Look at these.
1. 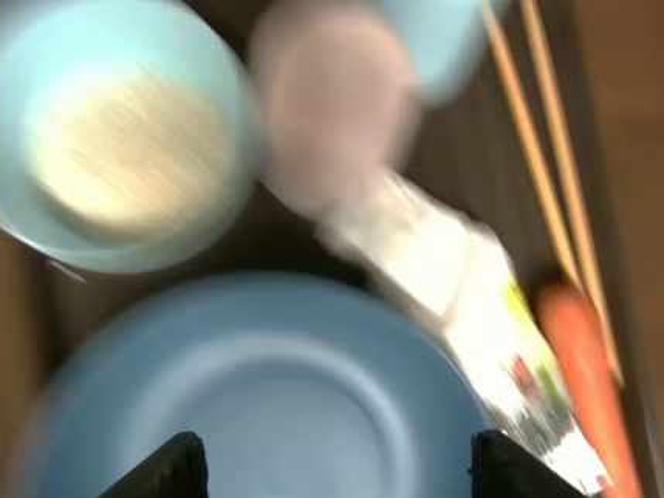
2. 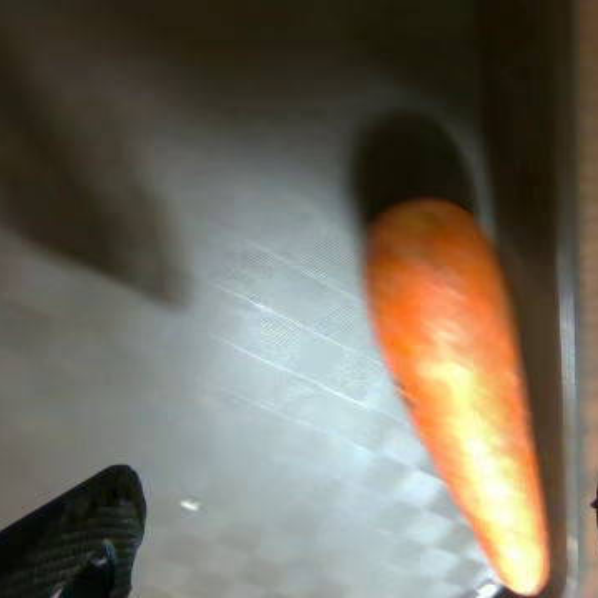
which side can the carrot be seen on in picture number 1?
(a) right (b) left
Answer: (a) right
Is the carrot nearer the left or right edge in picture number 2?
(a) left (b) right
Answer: (b) right
